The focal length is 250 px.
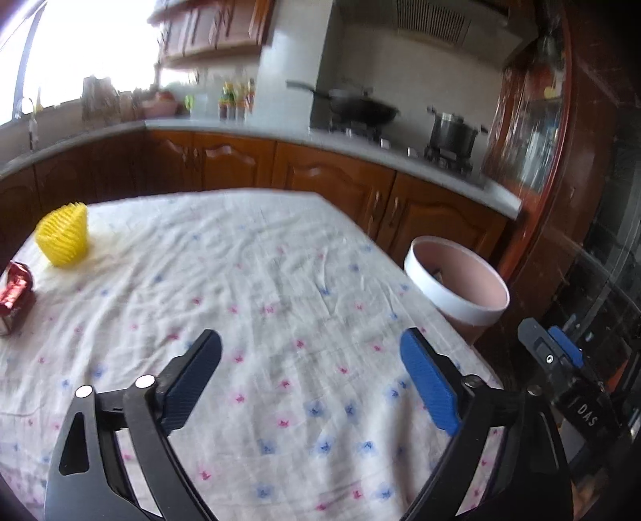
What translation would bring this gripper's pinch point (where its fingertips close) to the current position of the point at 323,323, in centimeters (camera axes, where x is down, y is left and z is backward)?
(2.6, -1.5, -11.8)

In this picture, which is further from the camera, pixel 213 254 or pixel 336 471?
pixel 213 254

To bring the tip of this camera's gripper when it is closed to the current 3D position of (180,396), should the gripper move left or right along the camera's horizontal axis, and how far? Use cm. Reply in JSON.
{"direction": "left", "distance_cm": 4.4}

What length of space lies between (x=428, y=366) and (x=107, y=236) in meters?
0.43

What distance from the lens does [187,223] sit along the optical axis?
0.36m

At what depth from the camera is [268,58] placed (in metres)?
0.93

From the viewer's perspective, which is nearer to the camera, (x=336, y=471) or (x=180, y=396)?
(x=180, y=396)

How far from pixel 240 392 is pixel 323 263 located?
0.21 m

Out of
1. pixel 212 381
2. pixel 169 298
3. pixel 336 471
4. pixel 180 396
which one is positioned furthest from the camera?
pixel 169 298

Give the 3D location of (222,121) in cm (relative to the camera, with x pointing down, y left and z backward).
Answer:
(-79.8, 48.4, -116.1)

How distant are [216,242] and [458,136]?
3.271 ft

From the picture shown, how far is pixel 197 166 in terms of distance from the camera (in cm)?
103.2

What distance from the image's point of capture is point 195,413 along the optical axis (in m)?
0.15

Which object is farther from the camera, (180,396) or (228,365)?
(228,365)

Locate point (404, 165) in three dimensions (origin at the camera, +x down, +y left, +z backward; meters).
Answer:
(-0.322, -0.311, -0.722)

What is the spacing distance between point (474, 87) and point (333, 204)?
104.9 cm

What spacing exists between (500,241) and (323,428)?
37.31 inches

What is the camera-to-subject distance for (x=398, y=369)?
20.9cm

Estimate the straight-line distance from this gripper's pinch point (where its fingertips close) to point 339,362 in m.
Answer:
0.10

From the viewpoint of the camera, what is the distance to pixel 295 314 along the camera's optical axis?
25.2cm

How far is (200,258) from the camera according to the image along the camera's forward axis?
30.1 cm

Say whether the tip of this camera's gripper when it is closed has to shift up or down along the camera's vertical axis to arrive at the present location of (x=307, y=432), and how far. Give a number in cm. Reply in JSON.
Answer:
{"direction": "down", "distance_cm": 8.9}

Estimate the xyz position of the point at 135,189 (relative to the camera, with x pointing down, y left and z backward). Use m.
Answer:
(-0.435, 1.009, -1.140)

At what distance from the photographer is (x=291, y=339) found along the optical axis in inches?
8.85

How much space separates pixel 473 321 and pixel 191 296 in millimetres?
360

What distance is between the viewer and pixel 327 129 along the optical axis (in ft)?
3.27

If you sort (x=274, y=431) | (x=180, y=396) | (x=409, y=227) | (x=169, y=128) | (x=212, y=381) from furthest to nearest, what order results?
(x=169, y=128), (x=409, y=227), (x=212, y=381), (x=274, y=431), (x=180, y=396)
